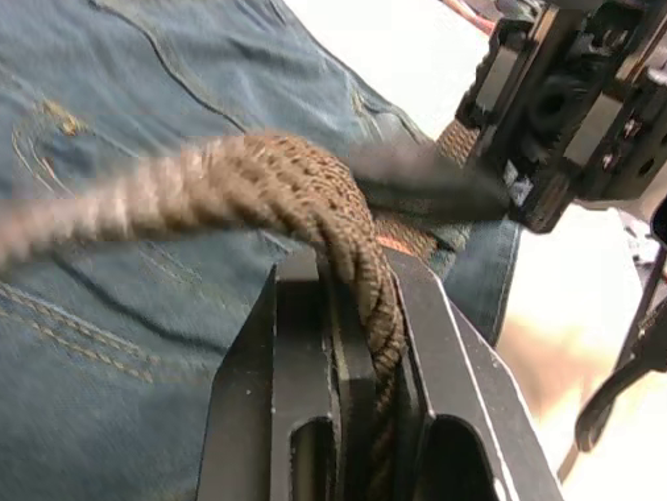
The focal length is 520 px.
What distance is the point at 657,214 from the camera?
0.447ft

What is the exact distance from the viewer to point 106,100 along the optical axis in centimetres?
24.8

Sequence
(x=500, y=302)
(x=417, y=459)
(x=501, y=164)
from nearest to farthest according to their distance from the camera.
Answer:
(x=417, y=459), (x=501, y=164), (x=500, y=302)

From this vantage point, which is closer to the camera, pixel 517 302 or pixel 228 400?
pixel 228 400

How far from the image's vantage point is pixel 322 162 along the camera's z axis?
74 mm

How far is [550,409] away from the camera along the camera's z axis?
11.22 inches

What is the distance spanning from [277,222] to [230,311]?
0.142 metres

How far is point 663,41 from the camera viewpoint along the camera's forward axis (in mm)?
135

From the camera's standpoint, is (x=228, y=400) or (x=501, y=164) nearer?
(x=228, y=400)

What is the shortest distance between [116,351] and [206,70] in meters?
0.200

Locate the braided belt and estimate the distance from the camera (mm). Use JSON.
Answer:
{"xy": [282, 183], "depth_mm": 69}

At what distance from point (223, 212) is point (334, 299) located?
0.060ft

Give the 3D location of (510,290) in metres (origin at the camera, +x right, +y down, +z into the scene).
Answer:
(0.113, 0.026, 0.340)

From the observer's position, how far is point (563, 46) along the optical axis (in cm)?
14.8

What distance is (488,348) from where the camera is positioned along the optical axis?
0.067 metres

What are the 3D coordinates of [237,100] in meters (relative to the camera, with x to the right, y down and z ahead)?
(-0.057, -0.089, 0.310)

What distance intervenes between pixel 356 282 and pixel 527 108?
0.117 m

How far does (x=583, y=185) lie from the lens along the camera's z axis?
0.488ft
